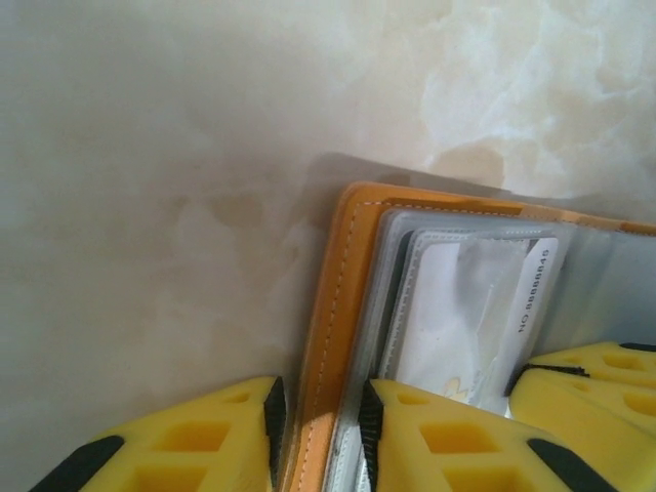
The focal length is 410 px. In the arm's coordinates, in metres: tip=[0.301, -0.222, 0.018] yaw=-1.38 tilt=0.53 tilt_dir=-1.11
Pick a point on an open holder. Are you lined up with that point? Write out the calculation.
Open holder: at (328, 308)
Where the gripper would land: (324, 396)
Error right in the picture ≈ -0.001 m
Error up in the picture ≈ 0.024 m
Picture right, in the arm's axes = (cos(yaw), sin(yaw)) = (cos(-1.38), sin(-1.38)) = (0.190, -0.982)
Picture up, in the arm's axes = (-sin(yaw), cos(yaw)) = (0.982, 0.190)
Move = error right × picture right + error up × picture up = -0.001 × (0.190, -0.982) + 0.024 × (0.982, 0.190) = (0.023, 0.006) m
New position = tip + move = (0.301, -0.222) + (0.023, 0.006) = (0.324, -0.216) m
Distance to move = √(0.023² + 0.006²) = 0.024 m
Lined up (within 0.02 m)? 0.024 ≥ 0.02, so no
